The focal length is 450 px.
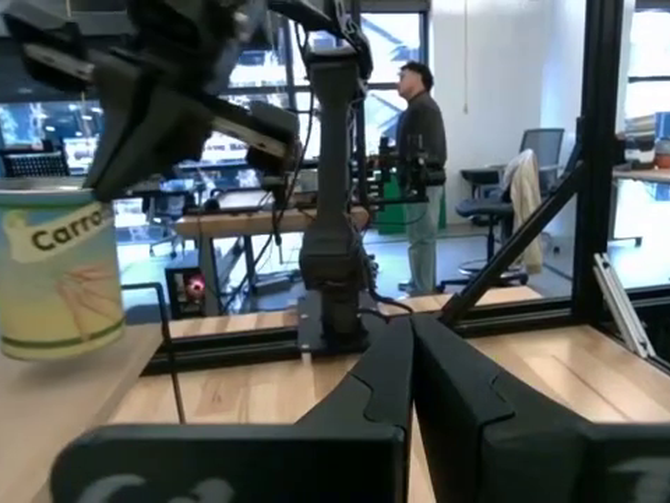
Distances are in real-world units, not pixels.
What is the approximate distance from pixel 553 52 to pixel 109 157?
184.95 inches

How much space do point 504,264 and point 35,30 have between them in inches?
21.44

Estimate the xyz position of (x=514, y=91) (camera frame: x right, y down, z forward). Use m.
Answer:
(1.675, -1.492, 4.107)

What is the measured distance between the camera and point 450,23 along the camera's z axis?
3.970 metres

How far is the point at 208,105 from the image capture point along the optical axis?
0.304 m

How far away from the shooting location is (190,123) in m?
0.302

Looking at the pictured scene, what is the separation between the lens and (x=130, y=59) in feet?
0.962

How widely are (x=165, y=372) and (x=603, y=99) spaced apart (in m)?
0.669

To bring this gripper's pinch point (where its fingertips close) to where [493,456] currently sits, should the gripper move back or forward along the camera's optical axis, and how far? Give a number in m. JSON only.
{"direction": "back", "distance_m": 0.055}

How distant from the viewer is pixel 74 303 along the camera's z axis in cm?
29.4

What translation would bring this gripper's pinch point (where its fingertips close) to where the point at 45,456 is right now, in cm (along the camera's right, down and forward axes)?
(-14.9, 7.3, 10.4)

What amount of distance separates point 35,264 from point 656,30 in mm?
5010

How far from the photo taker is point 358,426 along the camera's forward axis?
57 millimetres

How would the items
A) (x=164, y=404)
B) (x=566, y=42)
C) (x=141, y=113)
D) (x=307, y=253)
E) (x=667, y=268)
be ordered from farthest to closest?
1. (x=566, y=42)
2. (x=667, y=268)
3. (x=307, y=253)
4. (x=164, y=404)
5. (x=141, y=113)

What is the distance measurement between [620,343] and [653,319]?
111 millimetres

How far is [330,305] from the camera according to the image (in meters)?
0.621

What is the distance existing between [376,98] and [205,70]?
374.1cm

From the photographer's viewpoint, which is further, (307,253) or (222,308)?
(222,308)

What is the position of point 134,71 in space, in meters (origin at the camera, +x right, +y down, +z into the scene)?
(-0.122, -0.110, 0.286)

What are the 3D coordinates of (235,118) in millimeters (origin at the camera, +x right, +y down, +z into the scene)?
(-67, -90, 310)

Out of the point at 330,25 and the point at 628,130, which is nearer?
the point at 330,25

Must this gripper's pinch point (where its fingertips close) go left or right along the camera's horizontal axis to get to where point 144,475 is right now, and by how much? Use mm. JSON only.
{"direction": "left", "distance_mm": 33}

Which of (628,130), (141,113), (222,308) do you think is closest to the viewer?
(141,113)

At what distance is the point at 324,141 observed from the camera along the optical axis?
1.961 ft

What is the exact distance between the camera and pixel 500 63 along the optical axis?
13.288ft

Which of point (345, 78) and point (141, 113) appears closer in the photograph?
point (141, 113)

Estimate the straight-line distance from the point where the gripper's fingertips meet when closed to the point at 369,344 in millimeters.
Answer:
504
